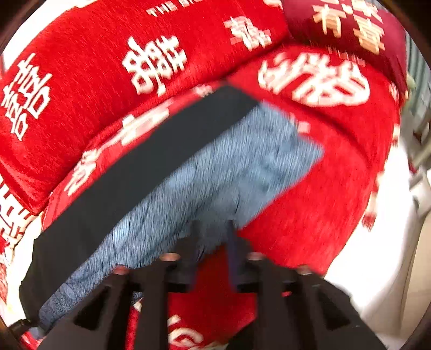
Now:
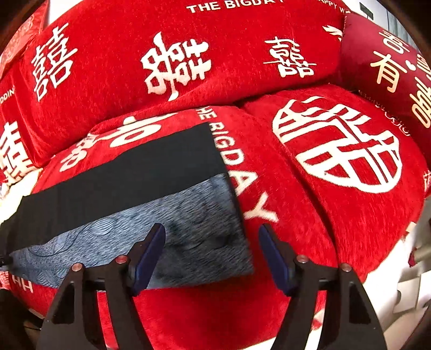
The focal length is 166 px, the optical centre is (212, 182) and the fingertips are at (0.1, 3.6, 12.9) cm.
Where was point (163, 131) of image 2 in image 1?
[175, 109]
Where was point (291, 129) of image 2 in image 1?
[276, 82]
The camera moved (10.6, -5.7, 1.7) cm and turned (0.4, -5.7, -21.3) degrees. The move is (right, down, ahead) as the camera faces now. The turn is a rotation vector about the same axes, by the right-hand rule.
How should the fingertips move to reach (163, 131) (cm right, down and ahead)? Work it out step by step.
In image 1: (175, 109)
Lens distortion: small
With the camera's turn undone = (175, 109) rotated by (-0.4, 5.7, 21.3) degrees = (220, 106)
Parallax in x = 220 − 163 = 57 px
Pixels from centre = 220 − 212 = 8 px
Depth = (focal length × move right − pixels from centre × move ahead) / parallax = (166 × 10.6 − 8 × 1.7) / 57 = (1759.6 − 13.6) / 57 = 1746 / 57 = 30.6 cm
Right of the camera ≈ -9.6 cm
Down from the camera ≈ -10.1 cm
From the fingertips = (right, down, depth) − fingertips = (-9.6, -10.1, 30.6) − (0.1, 3.6, 12.9) = (-9.7, -13.7, 17.7) cm
Between the fingers? no
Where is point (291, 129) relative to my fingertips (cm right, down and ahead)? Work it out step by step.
In image 1: (276, 82)
Lens distortion: too large to triangulate
Estimated depth ≈ 28.2 cm
Right of the camera ≈ 15.2 cm
Down from the camera ≈ -10.4 cm
From the fingertips = (right, down, depth) − fingertips = (15.2, -10.4, 28.2) − (0.1, 3.6, 12.9) = (15.1, -14.0, 15.3) cm
Between the fingers? no
